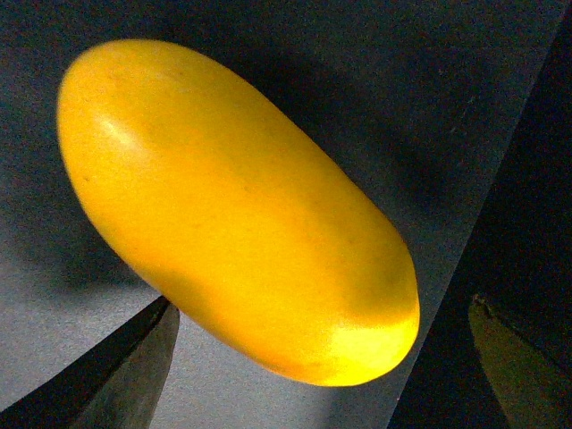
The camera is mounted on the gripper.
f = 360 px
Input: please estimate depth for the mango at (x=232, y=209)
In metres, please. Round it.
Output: Approximately 0.07 metres.
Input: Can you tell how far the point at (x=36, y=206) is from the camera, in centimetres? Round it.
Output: Approximately 10 centimetres.
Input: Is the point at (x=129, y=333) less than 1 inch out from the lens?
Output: No.
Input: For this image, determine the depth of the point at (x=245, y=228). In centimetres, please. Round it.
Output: Approximately 7 centimetres.
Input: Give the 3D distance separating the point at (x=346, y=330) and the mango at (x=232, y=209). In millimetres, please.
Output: Approximately 38 millimetres.
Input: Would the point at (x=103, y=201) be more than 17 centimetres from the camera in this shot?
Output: No.
